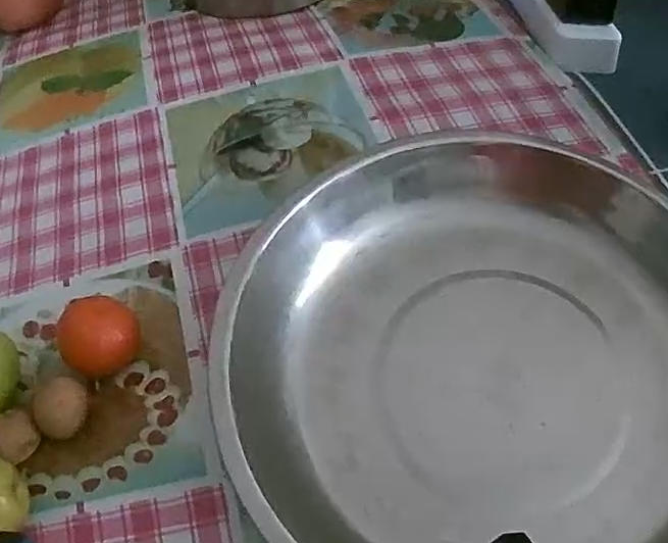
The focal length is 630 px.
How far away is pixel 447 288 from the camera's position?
281 mm

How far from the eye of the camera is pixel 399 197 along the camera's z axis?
0.973 ft

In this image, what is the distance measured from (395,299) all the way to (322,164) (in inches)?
3.78

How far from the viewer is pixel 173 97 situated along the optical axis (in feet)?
1.255

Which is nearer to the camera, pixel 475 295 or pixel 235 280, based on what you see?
pixel 235 280

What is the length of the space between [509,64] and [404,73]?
71 millimetres

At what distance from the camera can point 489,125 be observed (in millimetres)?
351

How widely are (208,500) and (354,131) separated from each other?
217 mm

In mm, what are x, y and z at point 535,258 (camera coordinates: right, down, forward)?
(96, -8, 288)

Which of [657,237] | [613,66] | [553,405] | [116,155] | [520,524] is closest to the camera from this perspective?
[520,524]

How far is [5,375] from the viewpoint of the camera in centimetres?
24.0

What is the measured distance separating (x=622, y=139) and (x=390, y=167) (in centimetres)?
16.0

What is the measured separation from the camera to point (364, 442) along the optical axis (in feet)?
0.782

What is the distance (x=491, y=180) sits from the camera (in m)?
0.298

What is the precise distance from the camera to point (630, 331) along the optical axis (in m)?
0.262

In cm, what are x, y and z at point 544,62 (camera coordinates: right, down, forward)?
(14.1, -14.2, 38.7)

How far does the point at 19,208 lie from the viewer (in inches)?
13.15

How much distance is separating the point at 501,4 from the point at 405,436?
1.139 ft

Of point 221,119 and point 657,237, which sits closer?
point 657,237

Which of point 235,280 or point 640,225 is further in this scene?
point 640,225

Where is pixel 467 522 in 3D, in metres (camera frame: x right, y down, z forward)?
(0.052, 0.091, 0.217)

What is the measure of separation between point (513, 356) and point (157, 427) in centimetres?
15.4

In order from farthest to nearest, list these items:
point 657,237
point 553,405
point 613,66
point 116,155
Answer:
point 613,66 → point 116,155 → point 657,237 → point 553,405
